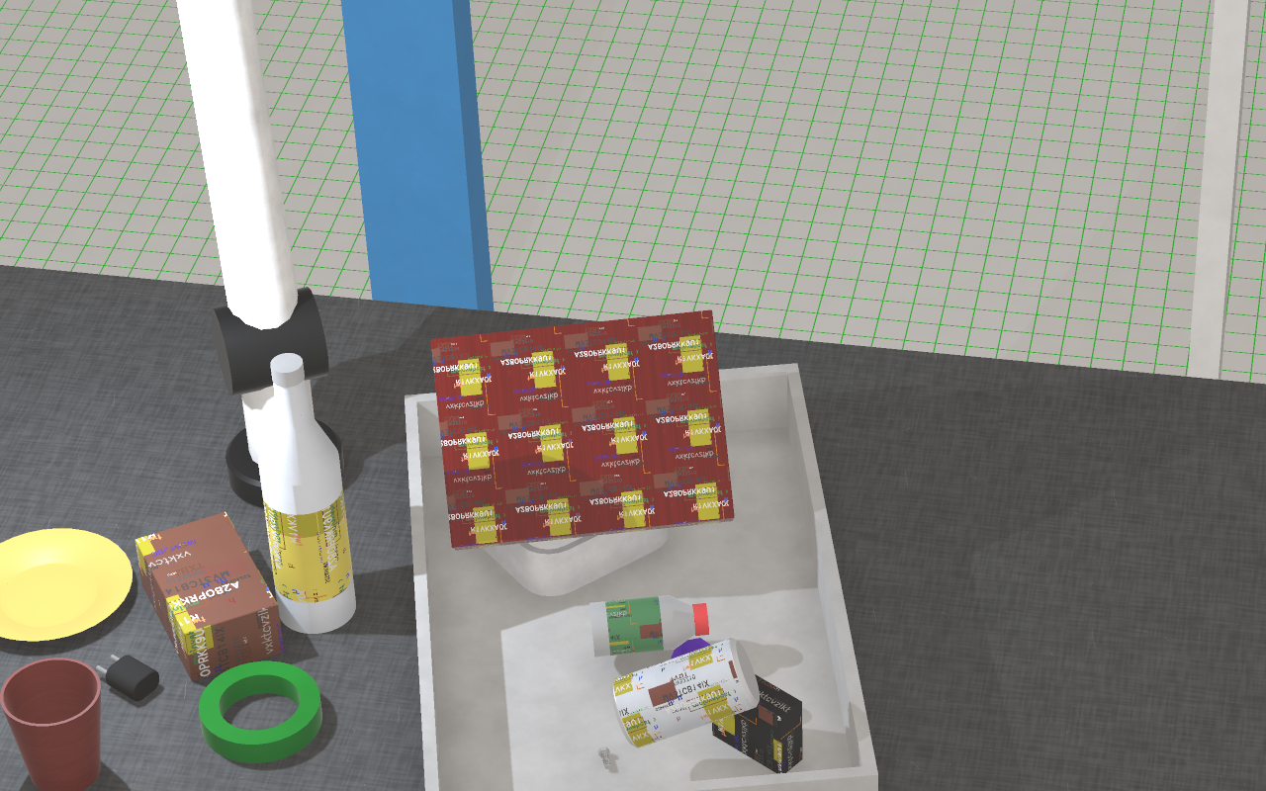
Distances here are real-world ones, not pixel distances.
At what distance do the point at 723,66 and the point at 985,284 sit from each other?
2.385 feet

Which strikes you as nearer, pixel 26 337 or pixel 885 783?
pixel 885 783

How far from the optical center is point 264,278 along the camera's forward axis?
345.6 centimetres

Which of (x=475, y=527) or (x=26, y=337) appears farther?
(x=26, y=337)

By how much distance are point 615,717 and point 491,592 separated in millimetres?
218

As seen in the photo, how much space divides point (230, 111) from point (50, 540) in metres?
0.486

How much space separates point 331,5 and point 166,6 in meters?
0.282

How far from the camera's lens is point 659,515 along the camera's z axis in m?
3.400

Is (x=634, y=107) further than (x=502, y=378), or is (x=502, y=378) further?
(x=634, y=107)

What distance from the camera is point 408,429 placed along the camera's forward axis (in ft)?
11.675

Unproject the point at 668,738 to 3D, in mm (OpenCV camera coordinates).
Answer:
(32, 317, 3299)

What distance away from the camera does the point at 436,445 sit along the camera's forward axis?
363.0 centimetres

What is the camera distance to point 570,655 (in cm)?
339.4

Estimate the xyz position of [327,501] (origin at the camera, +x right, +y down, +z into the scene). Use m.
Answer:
(-0.287, 0.100, 3.348)

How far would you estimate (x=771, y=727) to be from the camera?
3224 mm

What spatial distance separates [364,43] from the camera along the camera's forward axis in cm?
493.3

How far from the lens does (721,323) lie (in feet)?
17.325

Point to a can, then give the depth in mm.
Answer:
(684,693), 3186 mm
